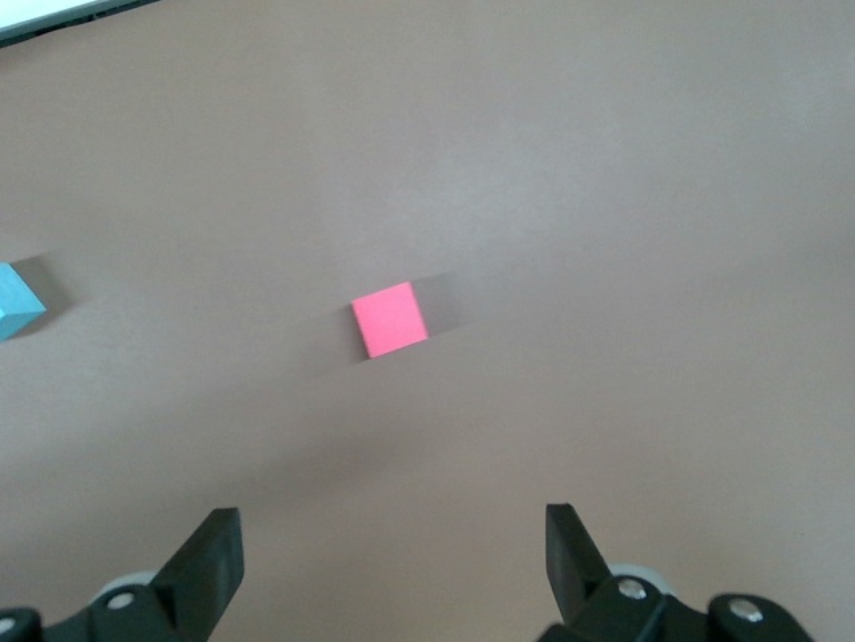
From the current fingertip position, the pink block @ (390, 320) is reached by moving 3 cm left, 2 cm up and 35 cm forward.
